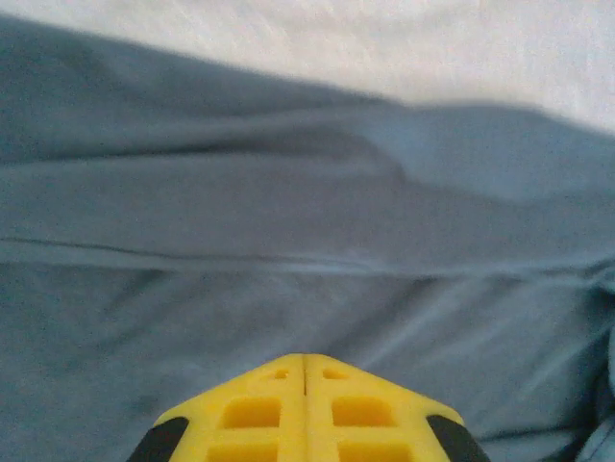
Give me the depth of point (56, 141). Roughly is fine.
15 centimeters
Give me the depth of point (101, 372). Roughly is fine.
17 centimeters
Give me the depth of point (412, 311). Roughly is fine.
21 centimeters
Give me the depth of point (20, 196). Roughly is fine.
15 centimeters
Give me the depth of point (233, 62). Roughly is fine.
17 centimeters
